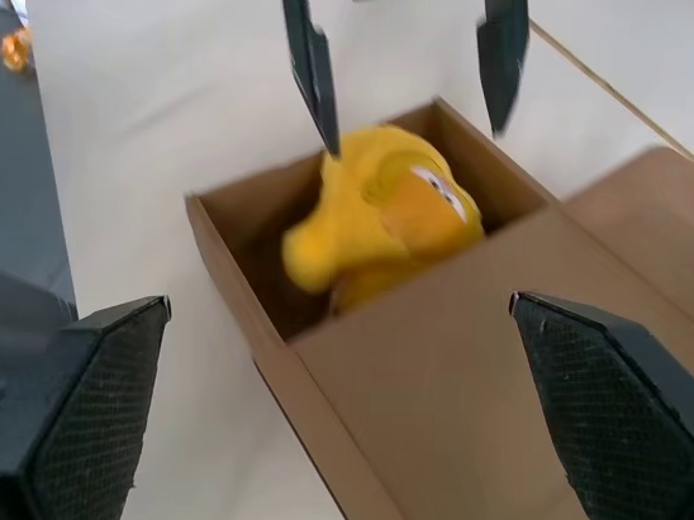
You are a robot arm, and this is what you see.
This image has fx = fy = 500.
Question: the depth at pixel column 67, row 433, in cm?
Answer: 5.9

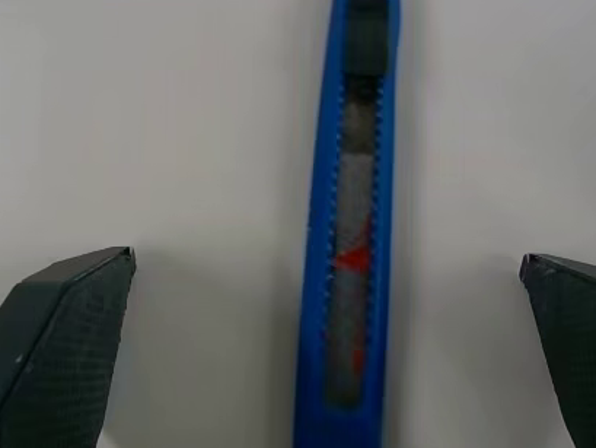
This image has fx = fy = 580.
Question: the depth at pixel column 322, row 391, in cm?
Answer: 9.2

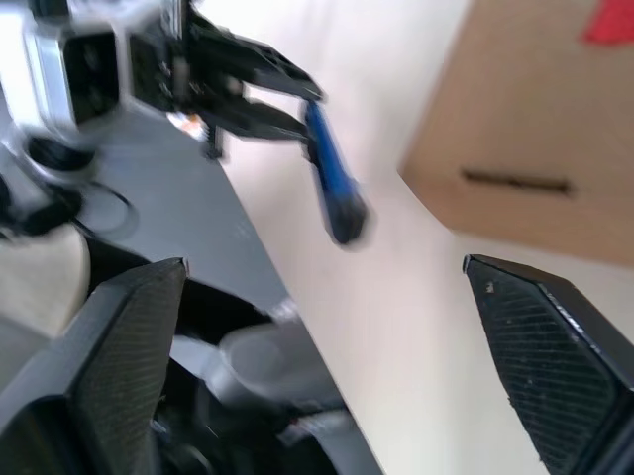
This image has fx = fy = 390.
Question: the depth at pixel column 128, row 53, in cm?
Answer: 19.5

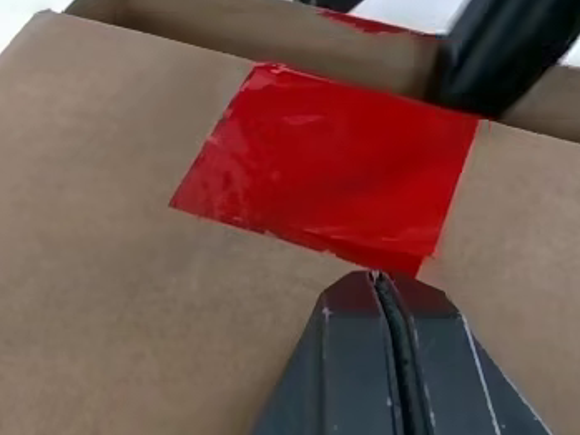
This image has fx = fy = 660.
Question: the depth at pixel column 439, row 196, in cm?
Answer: 11.7

